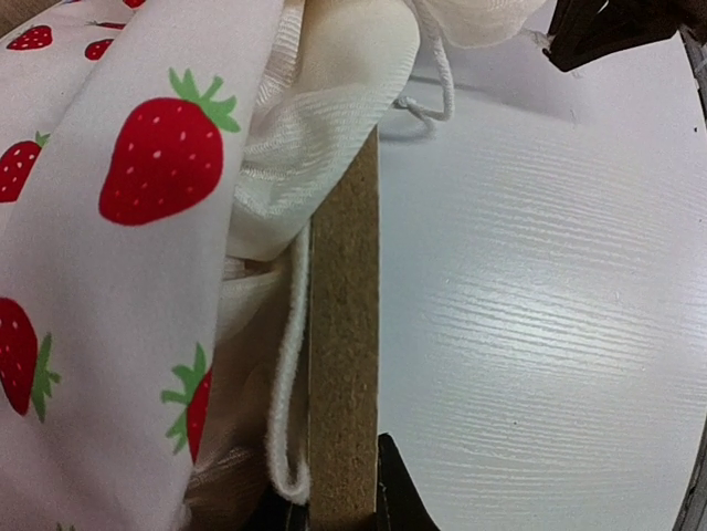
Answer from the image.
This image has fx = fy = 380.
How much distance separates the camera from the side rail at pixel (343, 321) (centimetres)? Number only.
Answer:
7.0
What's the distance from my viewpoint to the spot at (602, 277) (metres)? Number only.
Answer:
0.197
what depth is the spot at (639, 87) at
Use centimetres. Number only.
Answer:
21.9
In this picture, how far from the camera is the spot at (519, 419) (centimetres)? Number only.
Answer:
18.7
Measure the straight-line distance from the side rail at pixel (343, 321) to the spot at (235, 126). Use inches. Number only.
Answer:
1.6
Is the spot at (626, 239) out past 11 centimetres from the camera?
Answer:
Yes.
